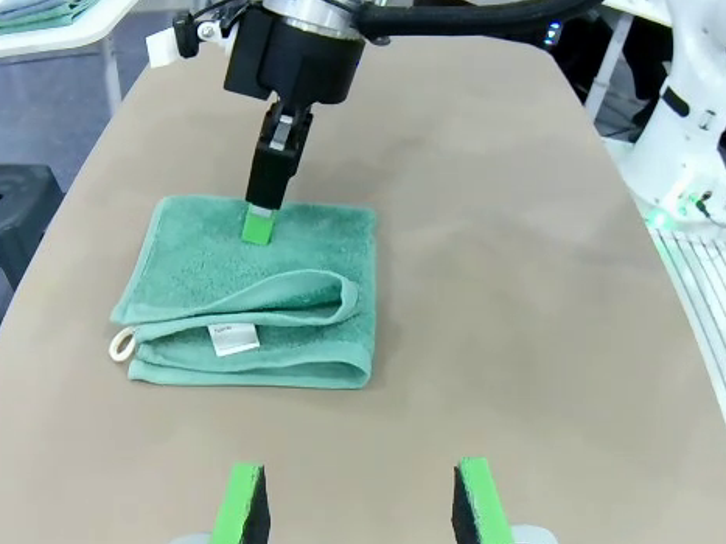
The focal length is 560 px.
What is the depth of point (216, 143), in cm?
55.3
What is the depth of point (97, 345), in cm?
38.8
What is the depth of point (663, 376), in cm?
42.7
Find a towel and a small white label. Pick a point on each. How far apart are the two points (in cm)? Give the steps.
Towel: pixel (305, 289), depth ≈ 39.5 cm
Small white label: pixel (232, 338), depth ≈ 39.9 cm
Offset in the image plane ≈ 6.3 cm
Depth offset = 39.9 − 39.5 = 0.4 cm
Distance = √(offset in the image plane² + depth offset²) = √(6.3² + 0.4²) = 6.3 cm
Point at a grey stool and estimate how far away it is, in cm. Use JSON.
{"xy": [0, 213], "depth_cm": 110.2}
